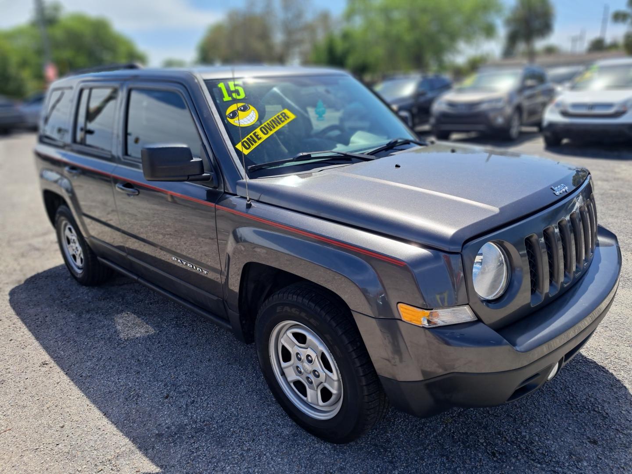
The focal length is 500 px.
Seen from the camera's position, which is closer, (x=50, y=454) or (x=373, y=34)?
(x=50, y=454)

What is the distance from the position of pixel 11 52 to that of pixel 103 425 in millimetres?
73932

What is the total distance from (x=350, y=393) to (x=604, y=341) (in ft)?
6.46

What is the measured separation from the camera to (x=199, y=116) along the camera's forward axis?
9.88 ft

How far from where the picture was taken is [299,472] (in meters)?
2.41

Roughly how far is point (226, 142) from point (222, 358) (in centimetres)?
152

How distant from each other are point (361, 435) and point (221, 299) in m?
1.14

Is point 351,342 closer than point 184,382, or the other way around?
point 351,342

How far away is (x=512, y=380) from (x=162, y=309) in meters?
3.04

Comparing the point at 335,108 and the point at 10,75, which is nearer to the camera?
the point at 335,108

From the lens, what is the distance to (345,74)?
163 inches

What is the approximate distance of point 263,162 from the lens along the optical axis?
2879 mm

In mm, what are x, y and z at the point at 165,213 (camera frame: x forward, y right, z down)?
(3238, -981, -150)

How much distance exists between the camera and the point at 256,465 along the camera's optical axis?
248 cm

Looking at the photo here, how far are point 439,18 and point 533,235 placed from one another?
46.0 meters

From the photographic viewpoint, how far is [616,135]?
7945mm

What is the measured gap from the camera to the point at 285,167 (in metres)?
2.88

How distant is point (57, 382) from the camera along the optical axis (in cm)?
330

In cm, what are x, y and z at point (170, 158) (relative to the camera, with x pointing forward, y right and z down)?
(267, -78, -42)

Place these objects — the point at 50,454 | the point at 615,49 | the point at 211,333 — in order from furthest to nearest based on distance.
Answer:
the point at 615,49 → the point at 211,333 → the point at 50,454

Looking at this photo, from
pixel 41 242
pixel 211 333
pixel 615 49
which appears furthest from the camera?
pixel 615 49

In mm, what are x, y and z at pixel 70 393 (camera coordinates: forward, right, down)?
(3178, -1575, 1002)

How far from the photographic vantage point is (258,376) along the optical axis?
3.23m
